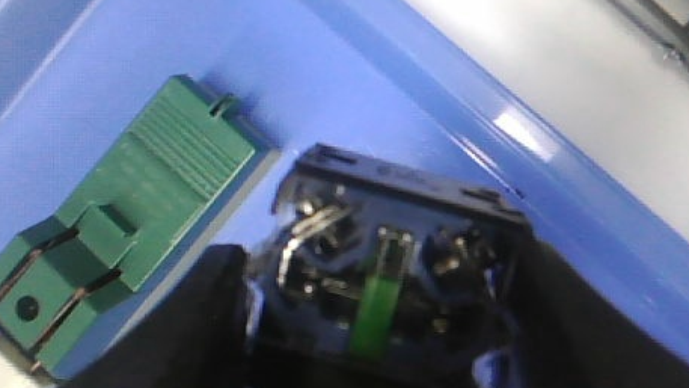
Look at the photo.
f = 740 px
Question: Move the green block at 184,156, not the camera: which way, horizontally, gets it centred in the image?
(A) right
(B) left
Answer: A

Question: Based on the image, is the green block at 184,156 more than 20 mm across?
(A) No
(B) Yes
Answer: B

